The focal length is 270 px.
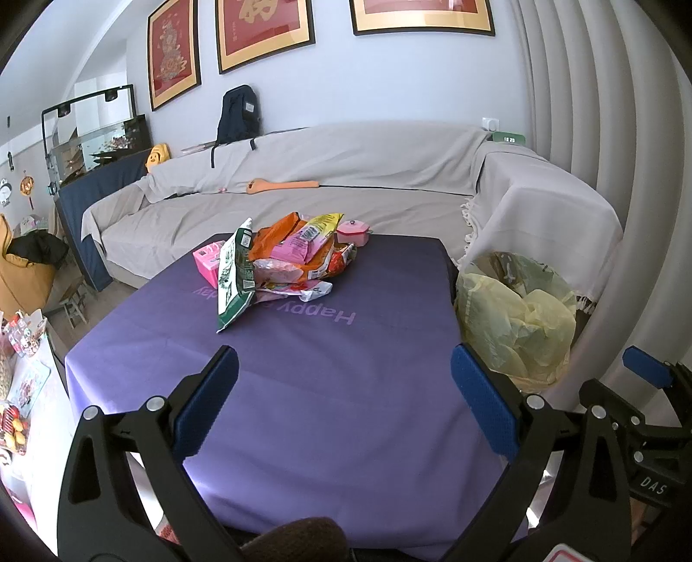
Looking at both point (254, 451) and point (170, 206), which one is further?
point (170, 206)

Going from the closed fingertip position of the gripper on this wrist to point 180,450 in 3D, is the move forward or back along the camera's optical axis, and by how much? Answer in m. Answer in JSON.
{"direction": "back", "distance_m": 0.078}

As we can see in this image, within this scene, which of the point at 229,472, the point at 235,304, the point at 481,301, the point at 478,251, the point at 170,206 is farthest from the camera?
the point at 170,206

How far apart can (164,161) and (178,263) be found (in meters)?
1.642

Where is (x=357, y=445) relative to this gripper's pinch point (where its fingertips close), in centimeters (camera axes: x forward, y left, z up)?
(6.1, -1.3, -10.9)

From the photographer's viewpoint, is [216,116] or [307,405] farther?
[216,116]

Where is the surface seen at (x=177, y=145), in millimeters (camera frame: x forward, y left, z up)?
(1655, 1345, 1054)

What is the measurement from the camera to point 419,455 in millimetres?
177

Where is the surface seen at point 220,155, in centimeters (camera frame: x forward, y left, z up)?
(131.9, 71.9, 70.4)

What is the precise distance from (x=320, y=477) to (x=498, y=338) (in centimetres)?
27.1

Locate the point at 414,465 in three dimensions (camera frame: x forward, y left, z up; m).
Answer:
(0.169, -0.057, -0.153)

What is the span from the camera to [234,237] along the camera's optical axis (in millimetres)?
380

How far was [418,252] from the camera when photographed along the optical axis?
496 mm

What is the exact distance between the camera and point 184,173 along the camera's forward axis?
146.8 centimetres

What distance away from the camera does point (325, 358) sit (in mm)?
285

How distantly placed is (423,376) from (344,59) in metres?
1.456

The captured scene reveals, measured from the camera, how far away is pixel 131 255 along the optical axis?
107.3 centimetres

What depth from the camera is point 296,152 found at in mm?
1161

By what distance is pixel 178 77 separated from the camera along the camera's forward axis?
1.299m

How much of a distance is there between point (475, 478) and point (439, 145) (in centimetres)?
108.3

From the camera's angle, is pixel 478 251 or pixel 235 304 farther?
pixel 478 251

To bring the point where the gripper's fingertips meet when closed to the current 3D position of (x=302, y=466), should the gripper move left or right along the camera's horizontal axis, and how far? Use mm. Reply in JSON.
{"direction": "left", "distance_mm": 33}

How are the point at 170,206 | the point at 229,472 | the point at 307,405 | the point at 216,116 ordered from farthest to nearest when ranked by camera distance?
the point at 216,116, the point at 170,206, the point at 307,405, the point at 229,472

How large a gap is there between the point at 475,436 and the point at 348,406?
0.124 metres

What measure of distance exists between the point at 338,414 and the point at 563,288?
42.3 centimetres

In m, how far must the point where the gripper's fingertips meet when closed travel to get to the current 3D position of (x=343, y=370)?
0.152

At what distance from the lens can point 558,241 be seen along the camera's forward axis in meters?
0.401
